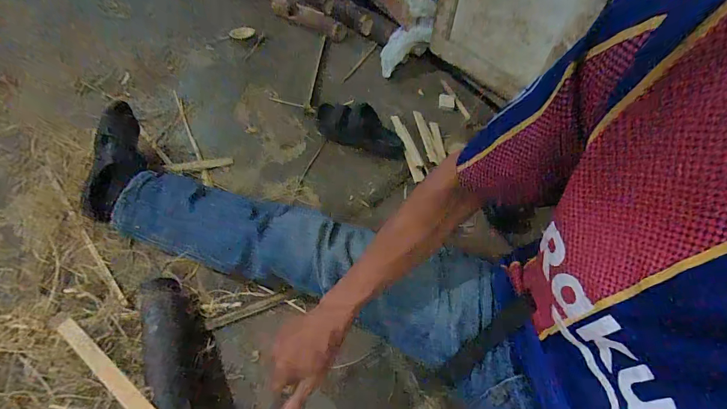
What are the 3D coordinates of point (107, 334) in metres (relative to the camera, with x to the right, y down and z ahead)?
(-0.433, 0.219, 0.604)

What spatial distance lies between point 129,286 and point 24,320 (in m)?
0.16

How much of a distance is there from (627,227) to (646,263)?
0.078ft

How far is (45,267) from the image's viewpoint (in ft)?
2.14

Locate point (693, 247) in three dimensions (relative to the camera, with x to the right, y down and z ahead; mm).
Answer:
(179, 23, 193)

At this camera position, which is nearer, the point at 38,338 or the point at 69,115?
the point at 38,338

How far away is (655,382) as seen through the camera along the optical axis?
0.776ft

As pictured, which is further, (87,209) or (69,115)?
(69,115)

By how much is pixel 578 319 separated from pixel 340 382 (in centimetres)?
42.9

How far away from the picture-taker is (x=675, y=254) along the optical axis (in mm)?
202

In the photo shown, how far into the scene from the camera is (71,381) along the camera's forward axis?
549 mm

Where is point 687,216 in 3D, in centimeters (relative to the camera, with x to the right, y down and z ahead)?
(17.7, 0.6, 19.5)

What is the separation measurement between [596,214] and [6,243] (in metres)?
0.95

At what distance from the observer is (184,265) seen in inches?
26.78

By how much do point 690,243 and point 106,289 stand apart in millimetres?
795

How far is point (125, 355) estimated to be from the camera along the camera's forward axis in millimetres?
587

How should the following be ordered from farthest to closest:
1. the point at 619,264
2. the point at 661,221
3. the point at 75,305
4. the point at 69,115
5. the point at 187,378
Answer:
the point at 69,115, the point at 75,305, the point at 187,378, the point at 619,264, the point at 661,221

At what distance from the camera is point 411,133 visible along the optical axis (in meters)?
0.93

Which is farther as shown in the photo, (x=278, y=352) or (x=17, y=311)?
(x=17, y=311)

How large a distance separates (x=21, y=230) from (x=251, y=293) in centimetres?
47.4

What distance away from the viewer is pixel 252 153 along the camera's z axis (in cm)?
107.9

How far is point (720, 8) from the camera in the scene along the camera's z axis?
16.8 cm

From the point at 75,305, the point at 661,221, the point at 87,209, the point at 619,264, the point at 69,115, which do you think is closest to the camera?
the point at 661,221
